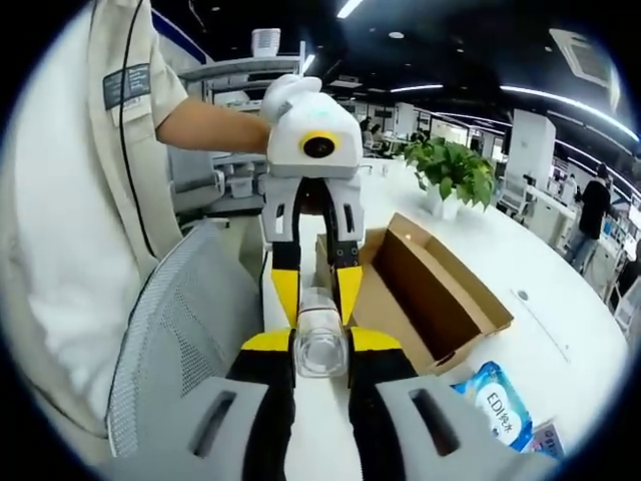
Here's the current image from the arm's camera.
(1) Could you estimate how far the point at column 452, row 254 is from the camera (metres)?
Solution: 0.418 m
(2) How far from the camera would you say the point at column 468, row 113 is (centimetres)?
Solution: 405.5 cm
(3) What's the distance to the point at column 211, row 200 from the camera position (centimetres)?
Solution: 190.6 cm
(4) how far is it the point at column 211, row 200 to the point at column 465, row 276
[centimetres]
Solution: 213.3 cm
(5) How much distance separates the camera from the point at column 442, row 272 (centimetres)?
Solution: 41.1 cm
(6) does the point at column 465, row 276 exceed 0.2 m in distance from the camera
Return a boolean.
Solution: True
